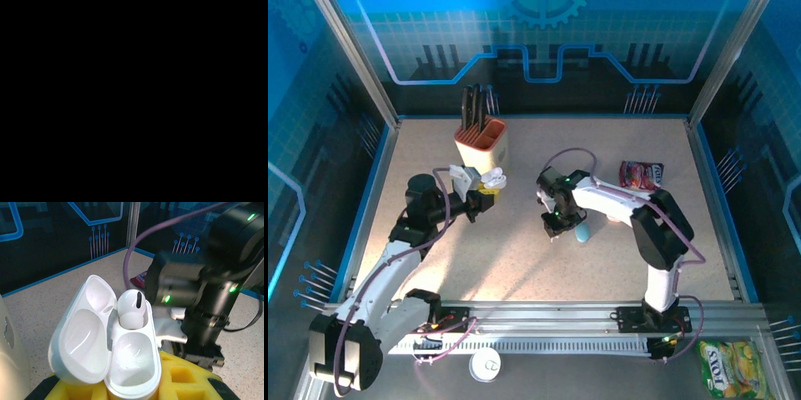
Based on this photo, what's the distance between the seated earbud at 132,310 and the open charging case at 111,342?
1.8 cm.
Is the point at 245,219 more distant from the camera than 10 cm? (yes/no)
Yes.
Please report the distance between the lens and the open charging case at 111,342.
6.5 cm.
Between the point at 20,237 and the seated earbud at 132,310, which is further from where the shot was taken?
The point at 20,237.
What's the distance from my viewpoint to the point at 247,339?
44.8 cm.
Work out how much farther the point at 254,267 lies from the camera than the point at 102,314 does.
8.7 cm.
What's the distance to the point at 112,234 from the camera position?
79.8 cm.
